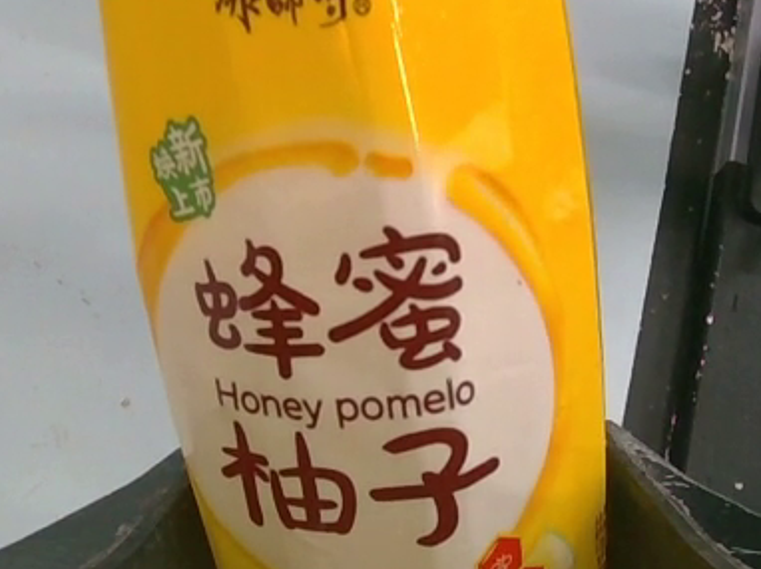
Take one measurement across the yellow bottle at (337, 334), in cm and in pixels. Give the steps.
True size ≈ 5.8 cm
Endpoints: (159, 361), (597, 296)
Apparent size = √((597 - 159)² + (361 - 296)²) = 443 px
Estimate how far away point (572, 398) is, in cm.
10.3
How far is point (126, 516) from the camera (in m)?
0.10
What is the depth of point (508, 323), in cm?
9.4
